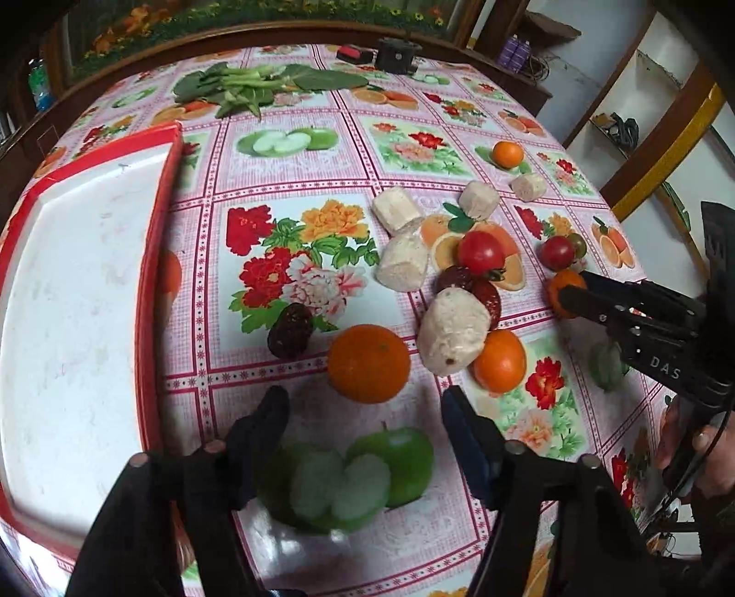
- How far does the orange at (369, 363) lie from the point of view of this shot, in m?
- 0.109 m from the camera.
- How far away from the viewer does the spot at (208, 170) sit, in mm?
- Looks like 171 mm.
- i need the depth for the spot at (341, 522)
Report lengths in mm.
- The depth is 105 mm.
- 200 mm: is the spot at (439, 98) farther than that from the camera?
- Yes.
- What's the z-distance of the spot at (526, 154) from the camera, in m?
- 0.286 m.
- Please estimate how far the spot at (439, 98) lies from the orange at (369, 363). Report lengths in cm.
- It's about 41.1 cm.
